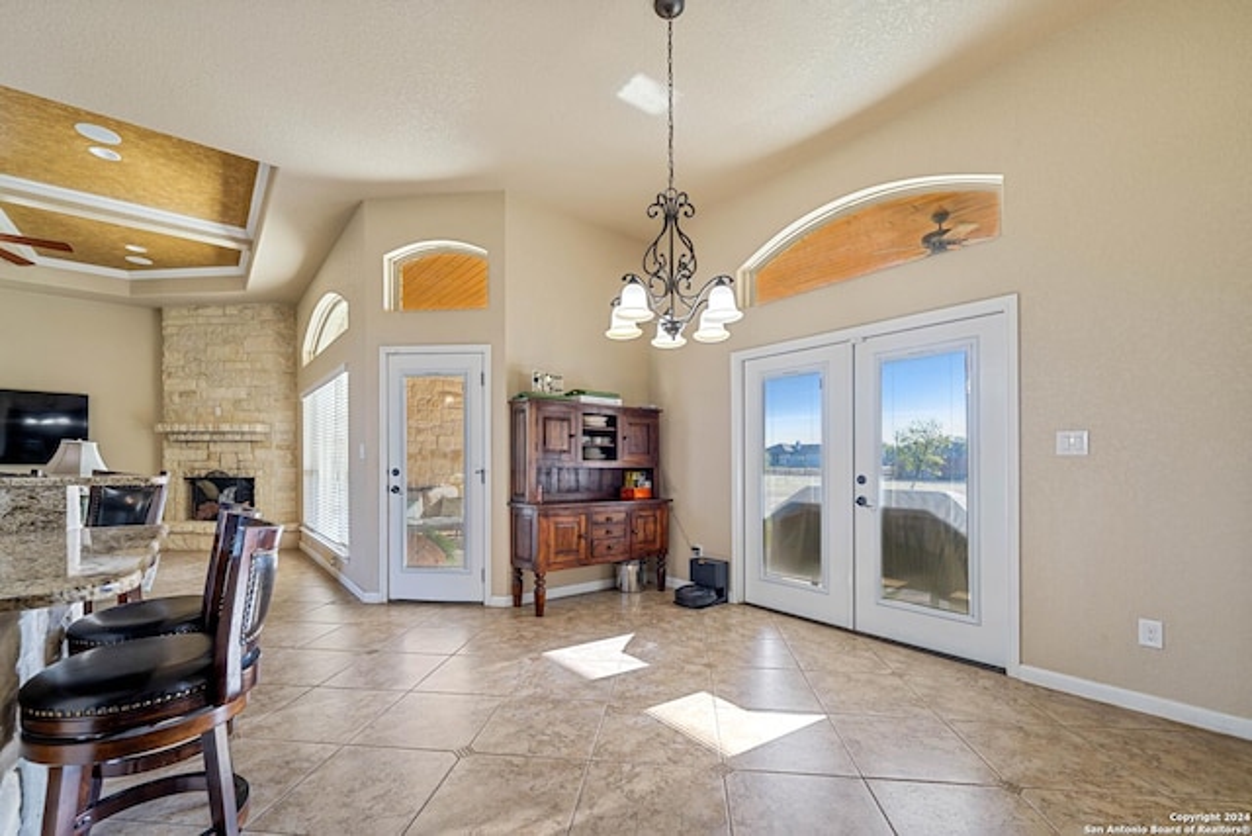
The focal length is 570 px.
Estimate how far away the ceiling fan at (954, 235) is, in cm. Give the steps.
Endpoints: (931, 214), (972, 232)
Real size ≈ 27.7 cm
Size in pixels = √((972 - 931)² + (232 - 214)²) = 45 px
Depth = focal length · real size / size in pixels = 570 · 27.7 / 45 = 350.9 cm
